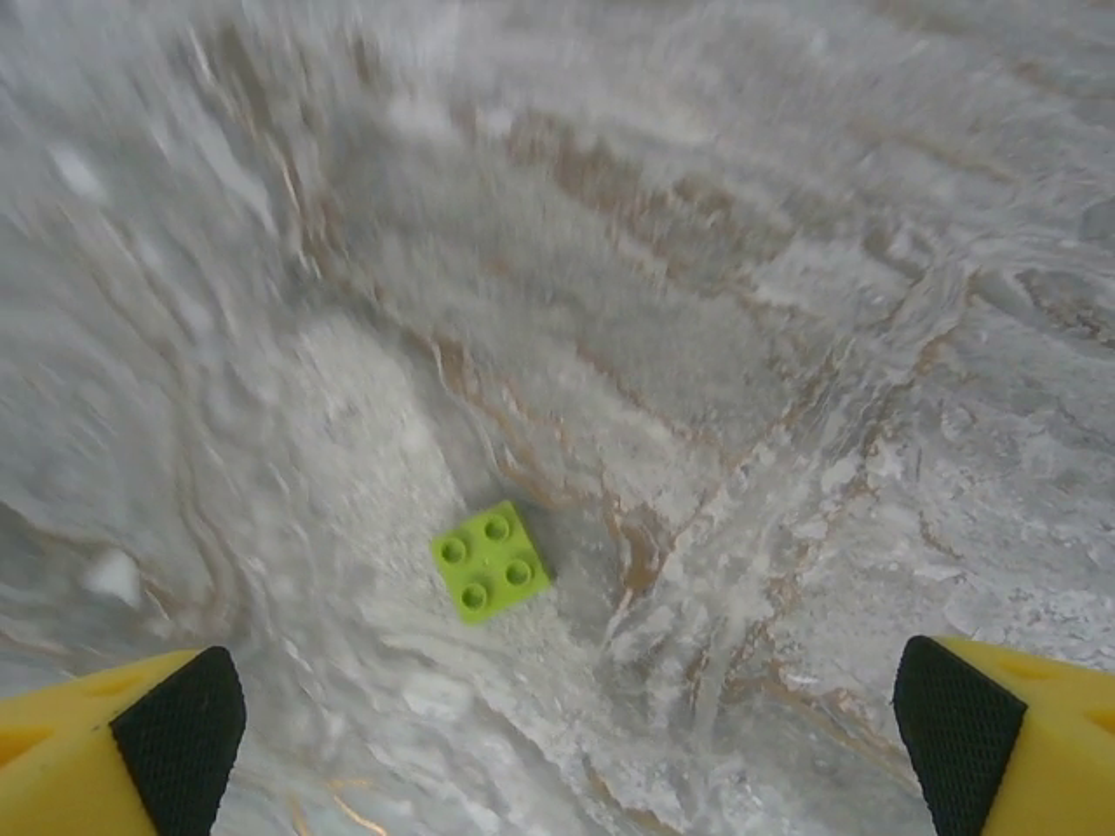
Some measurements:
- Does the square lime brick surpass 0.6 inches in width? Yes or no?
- yes
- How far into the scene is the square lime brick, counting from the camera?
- 8.8 inches
